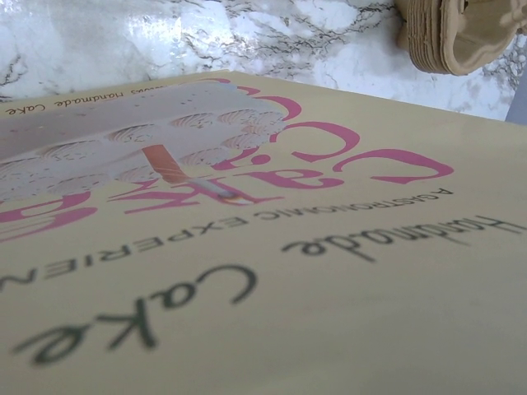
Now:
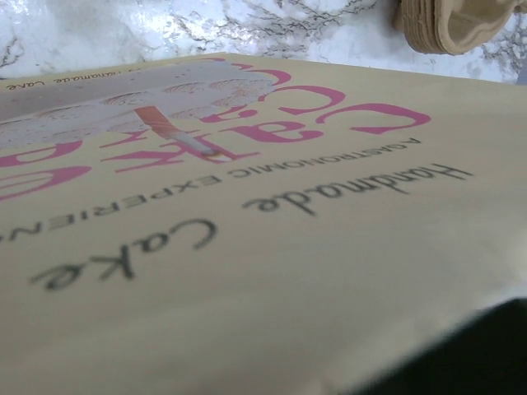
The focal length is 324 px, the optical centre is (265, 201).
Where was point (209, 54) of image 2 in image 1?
[215, 72]
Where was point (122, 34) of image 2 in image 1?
[128, 52]
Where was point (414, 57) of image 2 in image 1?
[417, 74]
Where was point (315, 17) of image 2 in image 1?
[321, 35]
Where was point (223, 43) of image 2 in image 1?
[229, 60]
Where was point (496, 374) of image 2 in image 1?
on the gripper
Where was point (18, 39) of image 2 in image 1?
[22, 57]
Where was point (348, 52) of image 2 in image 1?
[353, 69]
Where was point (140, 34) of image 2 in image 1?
[146, 52]
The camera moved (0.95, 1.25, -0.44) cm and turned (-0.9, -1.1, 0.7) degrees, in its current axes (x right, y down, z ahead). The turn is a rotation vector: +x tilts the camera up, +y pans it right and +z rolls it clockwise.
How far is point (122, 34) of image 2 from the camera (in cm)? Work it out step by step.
Match in image 1: (128, 52)
Lens distortion: small
Corrected for the turn = (128, 52) rotated by (0.9, 1.1, -0.7) degrees = (132, 49)
Parallax in y = 49 - 34 = 15 px
Pixels from centre = 49 - 201 = -152 px
Depth = (focal length · move down - pixels from centre · move ahead) / parallax = (324 · 1.25 - (-152) · (-0.44)) / 15 = (405 - 66.88) / 15 = 338.12 / 15 = 22.5 cm
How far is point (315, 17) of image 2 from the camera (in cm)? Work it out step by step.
Match in image 1: (321, 35)
Lens distortion: small
Corrected for the turn = (321, 35) rotated by (0.9, 1.1, -0.7) degrees = (326, 27)
Parallax in x = 326 - 315 = 11 px
Pixels from centre = 326 - 265 = 61 px
Depth = (focal length · move right - pixels from centre · move ahead) / parallax = (324 · 0.95 - 61 · (-0.44)) / 11 = (307.8 - (-26.84)) / 11 = 334.64 / 11 = 30.4 cm
